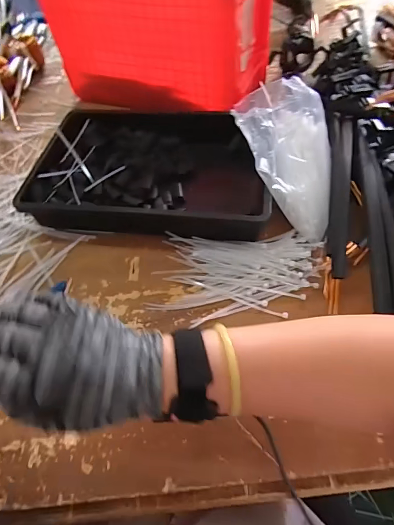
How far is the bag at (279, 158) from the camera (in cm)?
48.8
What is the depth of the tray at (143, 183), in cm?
56.9
